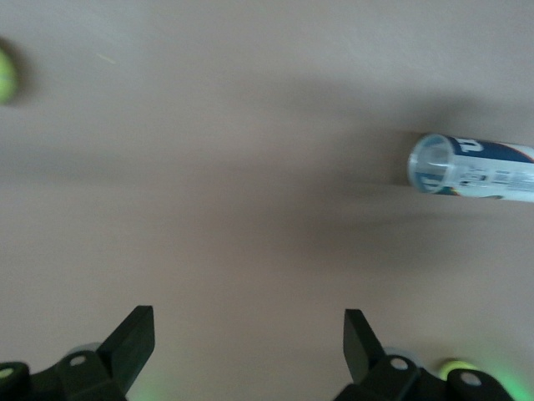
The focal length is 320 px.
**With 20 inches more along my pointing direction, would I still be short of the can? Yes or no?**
No.

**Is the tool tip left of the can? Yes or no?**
Yes.

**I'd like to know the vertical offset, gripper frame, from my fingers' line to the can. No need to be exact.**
Up by 3 inches.

